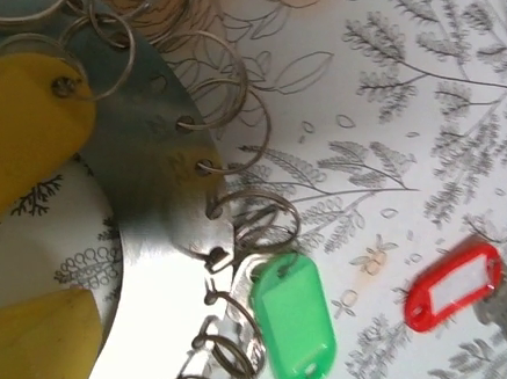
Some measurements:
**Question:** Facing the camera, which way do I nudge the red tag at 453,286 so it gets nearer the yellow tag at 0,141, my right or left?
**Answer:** Right.

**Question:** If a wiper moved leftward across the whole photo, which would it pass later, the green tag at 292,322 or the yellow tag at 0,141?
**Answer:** The yellow tag.

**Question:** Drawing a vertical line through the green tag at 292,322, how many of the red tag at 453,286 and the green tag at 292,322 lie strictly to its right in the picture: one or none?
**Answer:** One.

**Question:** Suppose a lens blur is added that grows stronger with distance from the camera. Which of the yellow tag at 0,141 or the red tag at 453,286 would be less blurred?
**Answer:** The yellow tag.

